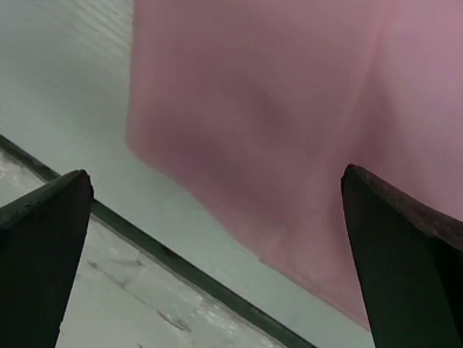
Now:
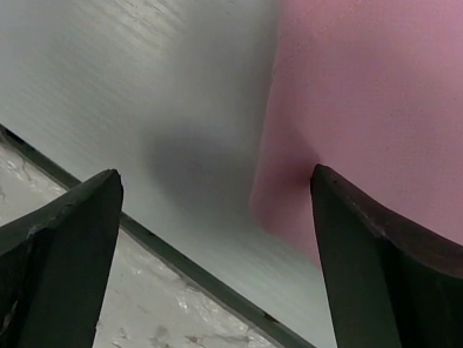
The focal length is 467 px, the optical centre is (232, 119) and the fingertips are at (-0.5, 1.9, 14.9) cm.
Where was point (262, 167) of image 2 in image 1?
[134, 103]
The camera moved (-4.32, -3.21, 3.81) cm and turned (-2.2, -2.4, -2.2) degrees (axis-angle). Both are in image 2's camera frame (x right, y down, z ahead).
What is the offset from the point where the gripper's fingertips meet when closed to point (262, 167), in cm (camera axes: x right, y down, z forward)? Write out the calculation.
Same point in image 1: (134, 103)
Lens distortion: small
With the camera's turn undone = (134, 103) rotated by (2.2, 2.4, 2.2) degrees = (155, 82)
Disparity in x = 155 - 262 = -107 px
Pixels from centre = 155 - 232 = -77 px
Depth = (focal length * move right - pixels from centre * move ahead) / disparity = (467 * (-4.32) - (-77) * 3.81) / (-107) = (-2017.44 - (-293.37)) / (-107) = -1724.07 / (-107) = 16.1 cm
Right of the camera = (x - centre x) * depth / focal length = (262 - 232) * 16.1 / 467 = 1.0 cm
Down from the camera = (y - centre y) * depth / focal length = (167 - 119) * 16.1 / 467 = 1.7 cm
Offset = (right, down, depth) - fingertips = (1.0, 1.7, 16.1) - (-0.5, 1.9, 14.9) = (1.5, -0.2, 1.2) cm
Between the fingers? maybe
